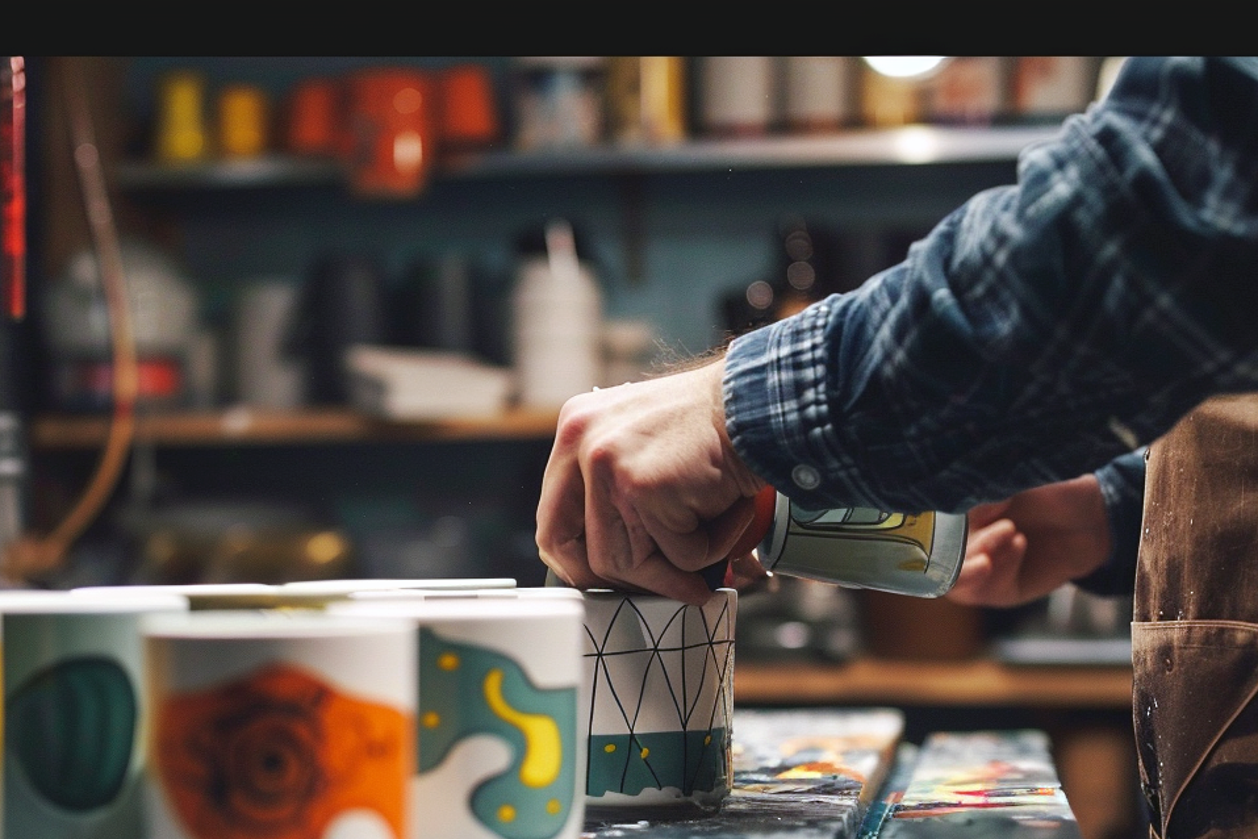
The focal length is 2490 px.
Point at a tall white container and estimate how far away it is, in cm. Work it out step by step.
Position in the image: (555, 324)
Edges: (554, 405), (556, 226)
Size in the image = √((556 − 554)² + (405 − 226)²) = 179 px
Actual size ≈ 18.4 cm
Depth = focal length × actual size / size in the image = 2490 × 18.4 / 179 = 256.0 cm
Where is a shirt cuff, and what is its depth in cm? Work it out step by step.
Position in the image: (789, 410)
Edges: (768, 324), (811, 508)
Size in the image = √((811 − 768)² + (508 − 324)²) = 189 px
Actual size ≈ 7.6 cm
Depth = focal length × actual size / size in the image = 2490 × 7.6 / 189 = 100.1 cm
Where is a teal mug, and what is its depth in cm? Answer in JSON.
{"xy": [71, 729], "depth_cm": 88.9}
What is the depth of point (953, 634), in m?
2.44
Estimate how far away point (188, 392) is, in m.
2.72
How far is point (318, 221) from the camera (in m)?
2.93
